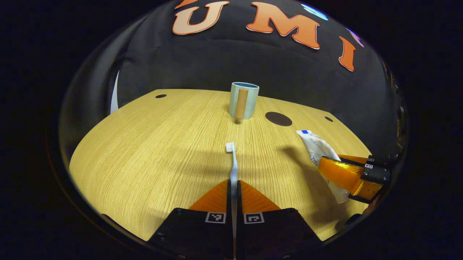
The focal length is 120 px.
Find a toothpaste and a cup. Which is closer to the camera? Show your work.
Toothpaste: at (319, 147), depth ≈ 15.1 cm
Cup: at (245, 90), depth ≈ 24.3 cm
Comparison: 15.1 < 24.3
Closer to the camera: toothpaste
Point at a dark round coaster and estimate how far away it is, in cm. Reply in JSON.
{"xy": [275, 117], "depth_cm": 36.7}
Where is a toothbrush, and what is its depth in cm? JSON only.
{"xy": [230, 144], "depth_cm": 23.1}
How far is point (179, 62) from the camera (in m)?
0.455
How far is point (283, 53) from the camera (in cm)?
38.2
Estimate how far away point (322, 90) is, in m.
0.469
